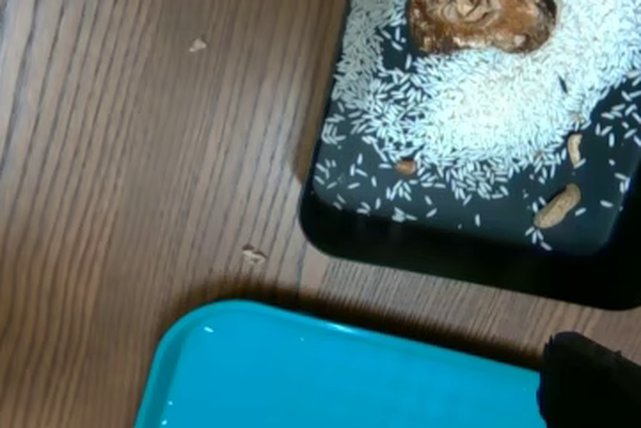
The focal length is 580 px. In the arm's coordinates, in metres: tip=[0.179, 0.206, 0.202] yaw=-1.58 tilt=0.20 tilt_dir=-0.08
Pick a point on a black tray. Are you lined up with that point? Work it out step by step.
Black tray: at (608, 272)
Going straight down, the gripper lands at: (261, 112)
Error right in the image ≈ 0.186 m
Error up in the image ≈ -0.083 m
Image right, in the arm's axes = (cos(yaw), sin(yaw)) = (cos(-1.58), sin(-1.58)) = (-0.009, -1.000)
Image up, in the arm's axes = (-sin(yaw), cos(yaw)) = (1.000, -0.009)
Move = error right × image right + error up × image up = 0.186 × (-0.009, -1.000) + (-0.083) × (1.000, -0.009) = (-0.085, -0.185) m
Target = tip + move = (0.179, 0.206) + (-0.085, -0.185) = (0.094, 0.021) m
Distance to move = √((-0.085)² + (-0.185)²) = 0.204 m
Lined up (within 0.02 m)? 0.204 ≥ 0.02, so no
